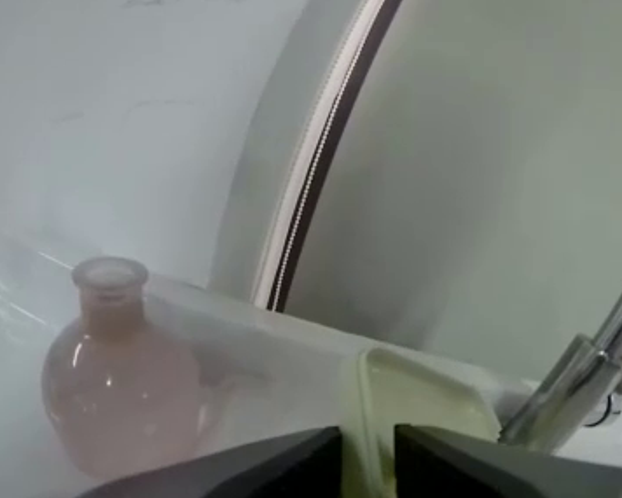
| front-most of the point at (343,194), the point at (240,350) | The point at (240,350) |
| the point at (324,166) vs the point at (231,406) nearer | The point at (231,406) |
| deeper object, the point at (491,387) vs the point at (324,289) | The point at (324,289) |
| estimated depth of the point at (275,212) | 27.3 centimetres |
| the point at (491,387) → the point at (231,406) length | 18.7 centimetres |
